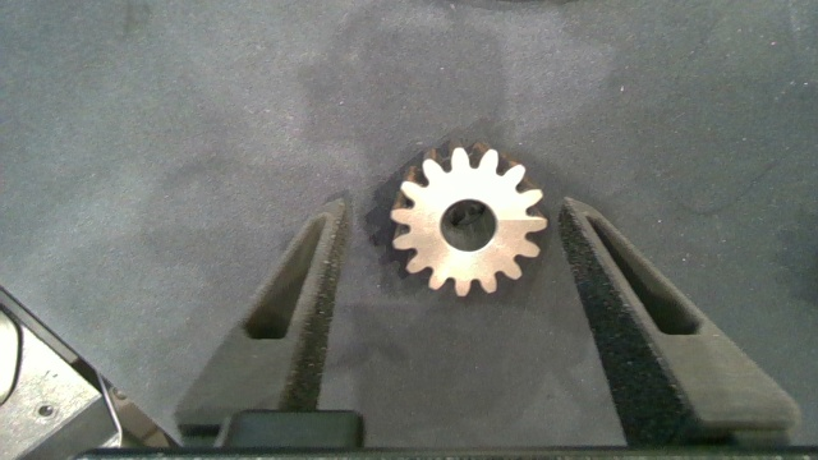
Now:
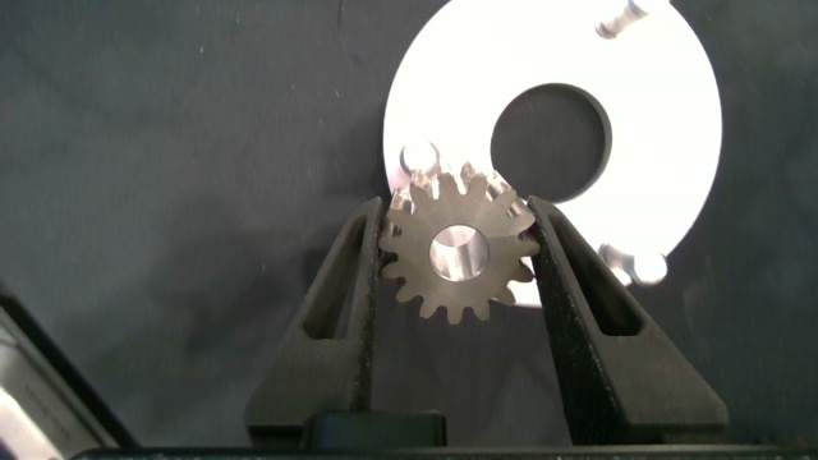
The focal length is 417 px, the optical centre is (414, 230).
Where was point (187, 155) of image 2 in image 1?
out of view
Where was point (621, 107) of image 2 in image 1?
out of view
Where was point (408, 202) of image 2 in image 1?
moved
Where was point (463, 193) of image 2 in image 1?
moved
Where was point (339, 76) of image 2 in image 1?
out of view
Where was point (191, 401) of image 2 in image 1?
[48, 220]
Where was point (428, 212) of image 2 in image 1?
moved
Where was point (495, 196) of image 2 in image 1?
moved
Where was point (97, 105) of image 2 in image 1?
out of view
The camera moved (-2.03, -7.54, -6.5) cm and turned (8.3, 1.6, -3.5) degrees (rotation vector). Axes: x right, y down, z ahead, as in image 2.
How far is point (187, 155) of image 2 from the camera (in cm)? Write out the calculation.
Same point in image 1: out of view, so can't triangulate
Depth by eye ≈ 18.0 cm
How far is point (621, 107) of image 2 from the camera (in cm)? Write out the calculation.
Same point in image 1: out of view, so can't triangulate
Depth by eye ≈ 16.5 cm
